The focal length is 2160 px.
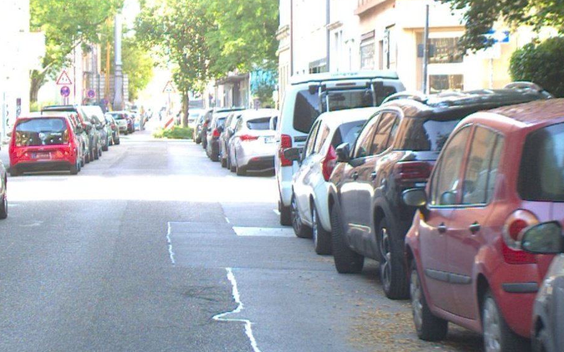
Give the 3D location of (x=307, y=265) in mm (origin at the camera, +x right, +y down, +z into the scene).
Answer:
(245, 857, 20830)

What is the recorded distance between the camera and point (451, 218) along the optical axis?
46.2ft

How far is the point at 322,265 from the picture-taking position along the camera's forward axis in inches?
821

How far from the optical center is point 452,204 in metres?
14.0

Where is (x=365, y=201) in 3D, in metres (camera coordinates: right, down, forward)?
(0.77, 0.24, 19.99)

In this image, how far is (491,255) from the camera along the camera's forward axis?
12.7m

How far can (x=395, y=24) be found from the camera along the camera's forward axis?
55013 millimetres

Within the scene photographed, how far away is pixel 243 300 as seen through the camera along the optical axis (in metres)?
17.3

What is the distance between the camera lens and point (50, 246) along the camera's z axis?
23.2 metres

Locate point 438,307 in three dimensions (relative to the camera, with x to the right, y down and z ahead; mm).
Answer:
(1063, 890, 14787)

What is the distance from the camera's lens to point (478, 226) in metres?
13.0

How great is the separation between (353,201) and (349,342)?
6.19 metres

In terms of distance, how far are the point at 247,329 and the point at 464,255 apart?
228 cm

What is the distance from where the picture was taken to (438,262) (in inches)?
573

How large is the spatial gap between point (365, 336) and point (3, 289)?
437cm
